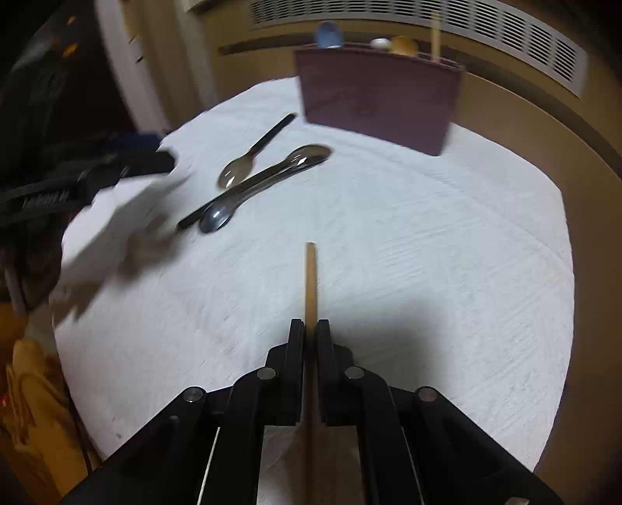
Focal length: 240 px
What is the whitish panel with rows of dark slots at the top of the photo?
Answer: A vent grille
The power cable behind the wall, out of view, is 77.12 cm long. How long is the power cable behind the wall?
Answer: 77.12 cm
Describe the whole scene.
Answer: A black two-jawed gripper reaches over a table covered with a white cloth, holding a thin wooden stick upright between its jaws. Several dark spoons lie on the cloth, and a purple container with utensils in it stands at the back. Part of another black robot arm shows at the left, and a vent grille runs along the top.
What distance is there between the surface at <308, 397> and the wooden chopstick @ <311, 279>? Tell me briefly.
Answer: roughly 7.0 cm
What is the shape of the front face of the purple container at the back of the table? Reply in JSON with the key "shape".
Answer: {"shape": "rectangular"}
